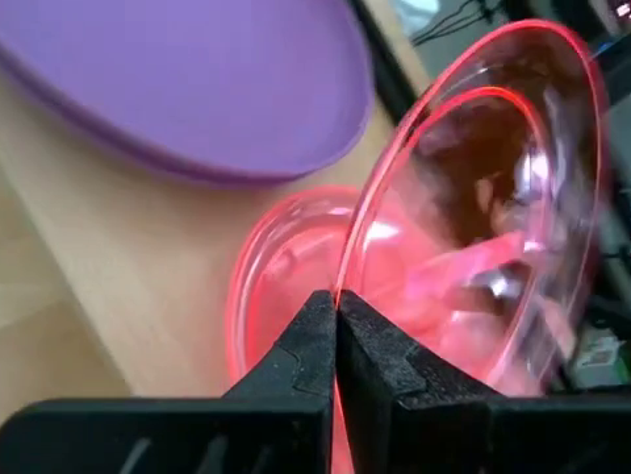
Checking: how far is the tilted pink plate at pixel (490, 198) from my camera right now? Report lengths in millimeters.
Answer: Roughly 159 millimeters from the viewpoint.
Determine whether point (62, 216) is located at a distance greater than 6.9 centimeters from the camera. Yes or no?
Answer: Yes.
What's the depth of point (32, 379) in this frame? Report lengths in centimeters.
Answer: Maybe 23.9 centimeters.
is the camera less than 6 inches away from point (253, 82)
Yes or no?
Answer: No.
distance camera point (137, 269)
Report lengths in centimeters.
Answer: About 15.5 centimeters.
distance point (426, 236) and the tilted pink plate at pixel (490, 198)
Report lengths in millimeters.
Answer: Best guess: 33 millimeters.
